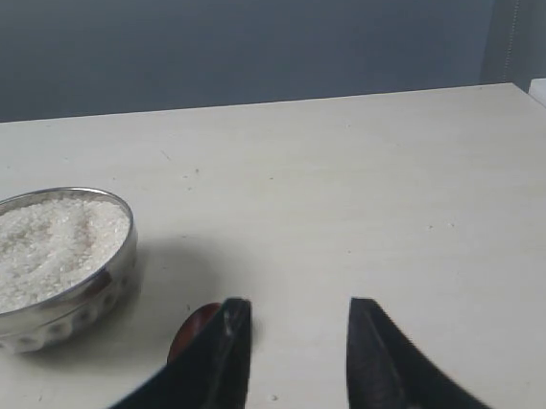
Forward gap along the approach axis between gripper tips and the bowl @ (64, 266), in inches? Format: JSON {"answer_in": 7.4}
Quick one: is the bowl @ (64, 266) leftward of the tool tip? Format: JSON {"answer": true}
